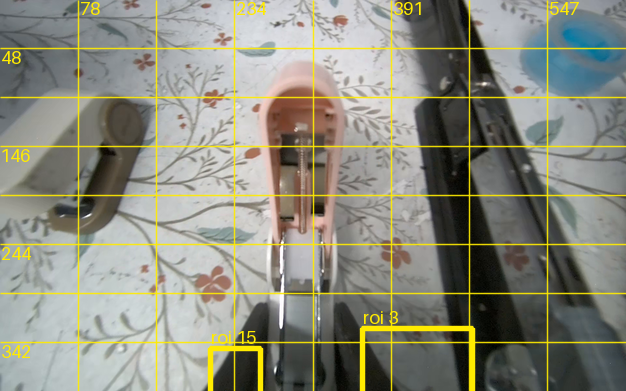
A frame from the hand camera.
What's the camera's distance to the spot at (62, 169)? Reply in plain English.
Seen from the camera, the spot at (62, 169) lies at a depth of 9.0 cm.
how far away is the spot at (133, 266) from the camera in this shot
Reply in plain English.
Along the camera's viewing axis, the spot at (133, 266) is 10.5 cm out.
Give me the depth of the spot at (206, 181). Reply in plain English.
Seen from the camera, the spot at (206, 181) lies at a depth of 12.0 cm.
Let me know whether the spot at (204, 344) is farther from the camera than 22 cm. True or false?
False
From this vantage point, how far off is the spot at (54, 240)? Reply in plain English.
Measured from the camera, the spot at (54, 240) is 10.9 cm away.
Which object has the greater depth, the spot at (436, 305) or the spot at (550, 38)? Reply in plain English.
Of the spot at (436, 305) and the spot at (550, 38), the more remote from the camera is the spot at (550, 38).
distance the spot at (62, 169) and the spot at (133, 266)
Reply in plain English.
The 3D distance between the spot at (62, 169) and the spot at (133, 266) comes to 4.8 cm.
